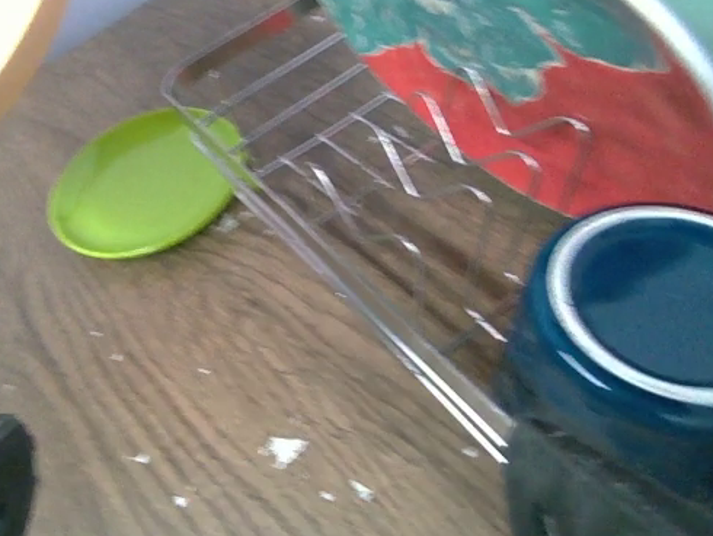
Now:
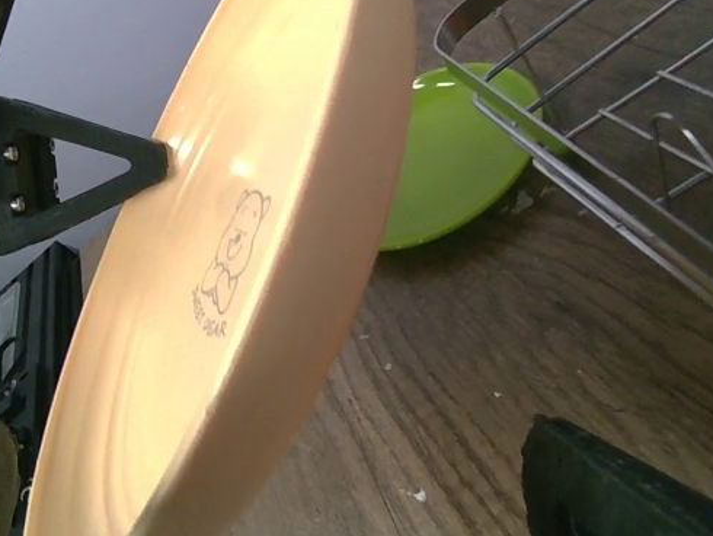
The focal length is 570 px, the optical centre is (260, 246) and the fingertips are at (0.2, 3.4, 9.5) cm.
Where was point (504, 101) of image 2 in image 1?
[214, 142]
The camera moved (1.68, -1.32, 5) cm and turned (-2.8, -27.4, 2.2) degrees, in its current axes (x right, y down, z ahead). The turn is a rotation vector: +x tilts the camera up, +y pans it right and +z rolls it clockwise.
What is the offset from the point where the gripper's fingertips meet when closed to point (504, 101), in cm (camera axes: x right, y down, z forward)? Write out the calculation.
Match in image 1: (214, 142)
Lens distortion: small
Corrected for the turn = (214, 142) rotated by (2.8, 27.4, -2.2) degrees = (495, 99)
Parallax in x = 495 − 504 = -9 px, too small to triangulate
Depth by eye ≈ 20.3 cm
Right of the camera = (x − centre x) × depth ÷ focal length = (504 − 260) × 20.3 ÷ 570 = 8.7 cm
Down from the camera = (y − centre y) × depth ÷ focal length = (101 − 246) × 20.3 ÷ 570 = -5.2 cm
From the fingertips = (right, down, depth) − fingertips = (8.7, -5.2, 20.3) − (0.2, 3.4, 9.5) = (8.5, -8.6, 10.8) cm
Between the fingers? no
